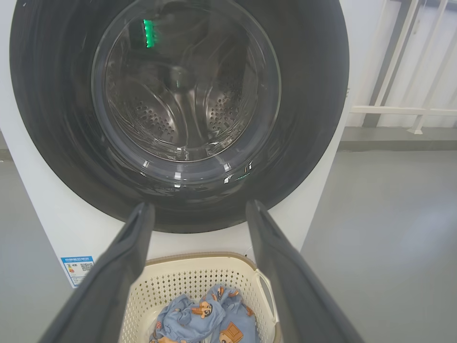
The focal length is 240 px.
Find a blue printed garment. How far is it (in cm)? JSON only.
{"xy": [189, 320], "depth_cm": 45.9}
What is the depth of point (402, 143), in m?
1.294
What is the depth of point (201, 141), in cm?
46.5
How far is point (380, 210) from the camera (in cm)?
86.4
